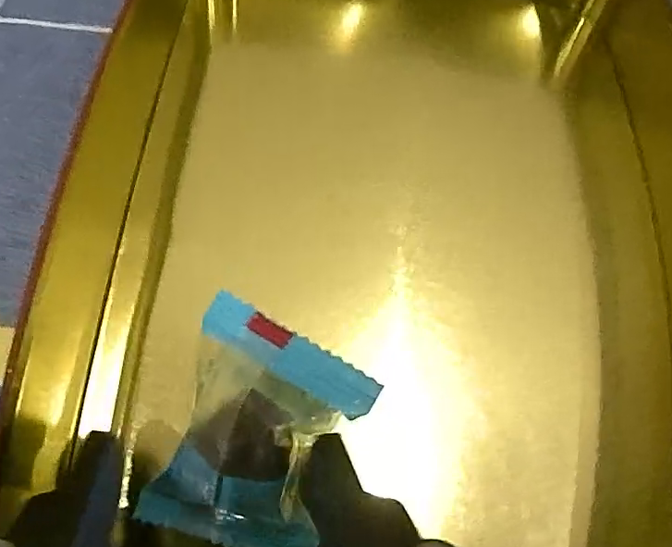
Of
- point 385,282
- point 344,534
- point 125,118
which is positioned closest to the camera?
point 344,534

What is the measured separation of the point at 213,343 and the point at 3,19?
167 millimetres

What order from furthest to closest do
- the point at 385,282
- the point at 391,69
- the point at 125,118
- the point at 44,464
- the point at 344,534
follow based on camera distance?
the point at 391,69 → the point at 385,282 → the point at 125,118 → the point at 44,464 → the point at 344,534

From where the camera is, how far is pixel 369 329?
152 millimetres

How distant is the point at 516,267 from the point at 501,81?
73 millimetres

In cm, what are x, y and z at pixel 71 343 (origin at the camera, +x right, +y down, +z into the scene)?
(-5.9, 1.6, 11.7)

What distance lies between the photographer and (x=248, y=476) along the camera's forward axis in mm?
109

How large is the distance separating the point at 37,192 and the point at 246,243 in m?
0.068

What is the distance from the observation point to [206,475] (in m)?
0.112

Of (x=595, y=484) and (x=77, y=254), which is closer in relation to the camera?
(x=77, y=254)

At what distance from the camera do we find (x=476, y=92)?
19.0cm

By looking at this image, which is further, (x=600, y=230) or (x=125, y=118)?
(x=600, y=230)

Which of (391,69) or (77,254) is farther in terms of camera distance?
(391,69)

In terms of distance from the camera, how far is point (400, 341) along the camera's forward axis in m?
0.152

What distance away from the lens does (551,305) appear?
0.162 metres

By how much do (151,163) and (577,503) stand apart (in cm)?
15.7

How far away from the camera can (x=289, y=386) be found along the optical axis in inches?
4.71

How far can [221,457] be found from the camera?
0.363 ft

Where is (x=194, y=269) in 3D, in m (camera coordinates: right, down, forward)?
(-0.038, -0.001, 0.151)

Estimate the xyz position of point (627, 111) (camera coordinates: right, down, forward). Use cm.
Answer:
(11.8, -6.3, 19.9)

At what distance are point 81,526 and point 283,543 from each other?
0.059 meters

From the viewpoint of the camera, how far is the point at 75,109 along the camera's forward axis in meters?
0.169

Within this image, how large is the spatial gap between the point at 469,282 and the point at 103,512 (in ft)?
0.382
